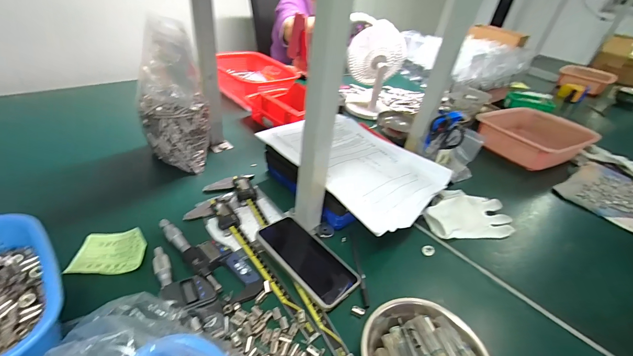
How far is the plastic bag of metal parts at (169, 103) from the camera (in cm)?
52.6
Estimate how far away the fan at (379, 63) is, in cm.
87.2
